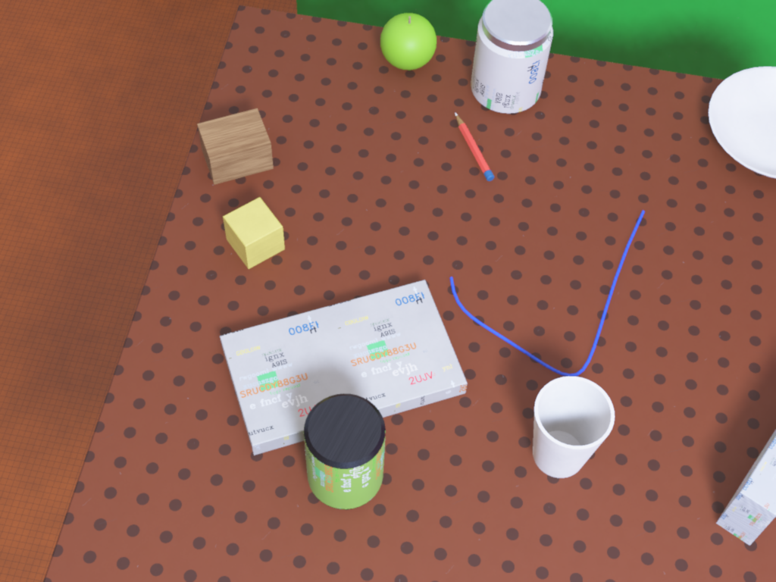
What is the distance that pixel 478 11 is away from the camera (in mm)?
1843

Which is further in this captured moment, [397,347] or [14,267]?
[14,267]

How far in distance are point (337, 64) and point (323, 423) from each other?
1.759 ft

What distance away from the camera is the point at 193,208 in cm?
130.8

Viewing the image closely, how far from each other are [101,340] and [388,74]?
42.82 inches

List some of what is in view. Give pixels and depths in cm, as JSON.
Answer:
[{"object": "box", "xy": [339, 357], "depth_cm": 118.8}]

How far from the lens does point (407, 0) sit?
1.850 metres

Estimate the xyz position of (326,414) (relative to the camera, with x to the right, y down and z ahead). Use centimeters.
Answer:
(-5.6, 11.2, 106.2)

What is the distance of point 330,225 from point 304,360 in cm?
18.5

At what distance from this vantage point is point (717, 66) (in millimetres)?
1850

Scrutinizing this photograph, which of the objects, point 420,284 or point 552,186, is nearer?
point 420,284

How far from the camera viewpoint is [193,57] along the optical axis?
2657mm

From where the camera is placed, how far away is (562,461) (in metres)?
1.103

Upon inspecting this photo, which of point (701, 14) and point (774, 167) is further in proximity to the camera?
point (701, 14)

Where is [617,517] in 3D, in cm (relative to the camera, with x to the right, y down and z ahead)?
(22.2, 21.9, 113.5)

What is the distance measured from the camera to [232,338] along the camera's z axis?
47.10 inches

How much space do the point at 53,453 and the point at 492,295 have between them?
3.905 feet

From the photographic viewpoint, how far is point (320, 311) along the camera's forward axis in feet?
3.988
